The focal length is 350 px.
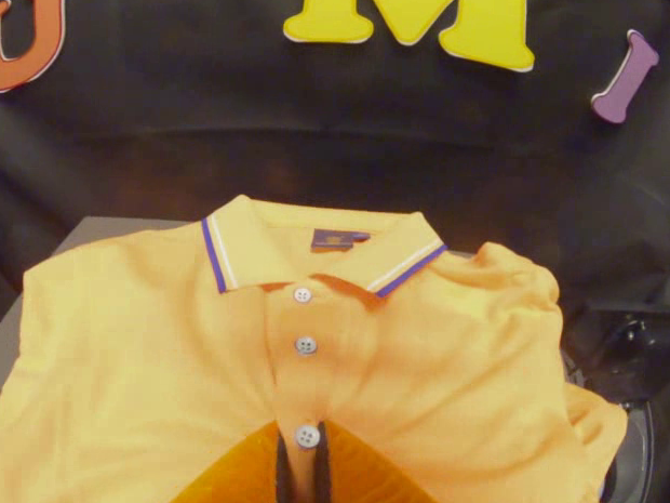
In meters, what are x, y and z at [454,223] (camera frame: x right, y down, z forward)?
(0.234, -0.068, 0.656)

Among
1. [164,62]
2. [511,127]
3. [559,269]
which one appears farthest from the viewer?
[559,269]

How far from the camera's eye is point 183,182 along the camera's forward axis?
54.3 centimetres

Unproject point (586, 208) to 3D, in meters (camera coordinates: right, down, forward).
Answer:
(0.563, -0.132, 0.622)

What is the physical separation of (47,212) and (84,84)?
330 mm

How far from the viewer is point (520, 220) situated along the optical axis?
25.76 inches

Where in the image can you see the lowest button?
(307, 435)

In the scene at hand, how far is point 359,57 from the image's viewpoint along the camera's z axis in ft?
1.371

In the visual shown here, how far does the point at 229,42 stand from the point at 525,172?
0.555 metres

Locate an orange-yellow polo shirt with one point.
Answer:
(147, 386)

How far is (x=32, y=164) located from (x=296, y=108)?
0.516m

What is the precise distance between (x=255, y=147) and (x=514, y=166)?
45.4 centimetres

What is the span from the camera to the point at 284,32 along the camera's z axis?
1.249ft

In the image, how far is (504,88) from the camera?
0.450 m

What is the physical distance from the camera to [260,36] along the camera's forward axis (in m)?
0.381

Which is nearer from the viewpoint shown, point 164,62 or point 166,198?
point 164,62

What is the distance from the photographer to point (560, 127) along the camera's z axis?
0.497 metres

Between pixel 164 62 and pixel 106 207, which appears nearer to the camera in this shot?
pixel 164 62

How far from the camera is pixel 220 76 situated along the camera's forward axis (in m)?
0.421
